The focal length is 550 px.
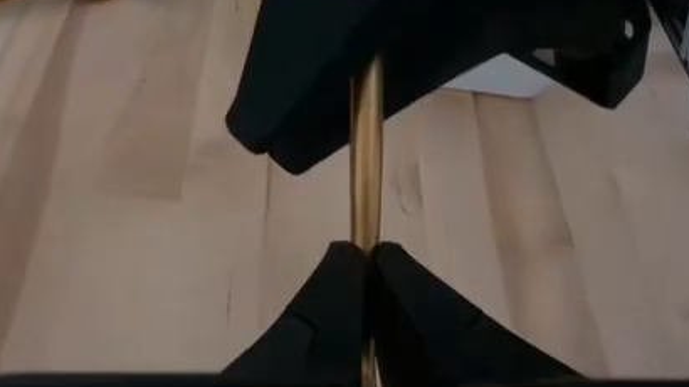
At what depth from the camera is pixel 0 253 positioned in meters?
0.26

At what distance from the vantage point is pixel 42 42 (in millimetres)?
330

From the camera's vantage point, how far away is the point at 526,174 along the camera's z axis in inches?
13.97

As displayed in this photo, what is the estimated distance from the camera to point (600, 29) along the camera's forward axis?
0.13m

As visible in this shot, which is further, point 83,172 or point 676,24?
point 676,24

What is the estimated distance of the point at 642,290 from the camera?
12.79 inches

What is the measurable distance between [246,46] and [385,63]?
0.894 feet

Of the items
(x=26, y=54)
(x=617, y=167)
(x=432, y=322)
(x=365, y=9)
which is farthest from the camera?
(x=617, y=167)

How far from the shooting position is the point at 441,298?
0.265 feet

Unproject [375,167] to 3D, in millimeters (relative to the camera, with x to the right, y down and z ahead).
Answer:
(6, -5, 105)

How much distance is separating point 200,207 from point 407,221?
0.382 feet

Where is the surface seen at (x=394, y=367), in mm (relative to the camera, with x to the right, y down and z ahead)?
(8, 27, 85)

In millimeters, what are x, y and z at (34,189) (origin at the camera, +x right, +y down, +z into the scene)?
(-162, -2, 277)

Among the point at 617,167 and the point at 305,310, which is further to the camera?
the point at 617,167

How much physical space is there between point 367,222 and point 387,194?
21.9 centimetres

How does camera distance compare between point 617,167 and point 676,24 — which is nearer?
point 617,167

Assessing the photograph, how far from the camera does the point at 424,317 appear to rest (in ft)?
0.24

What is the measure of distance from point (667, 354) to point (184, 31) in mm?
352

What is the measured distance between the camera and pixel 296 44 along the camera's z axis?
0.10 m

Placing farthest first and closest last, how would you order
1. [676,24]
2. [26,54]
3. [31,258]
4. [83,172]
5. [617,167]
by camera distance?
[676,24]
[617,167]
[26,54]
[83,172]
[31,258]

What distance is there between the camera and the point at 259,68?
10.5 cm

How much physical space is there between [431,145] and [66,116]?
0.723 feet
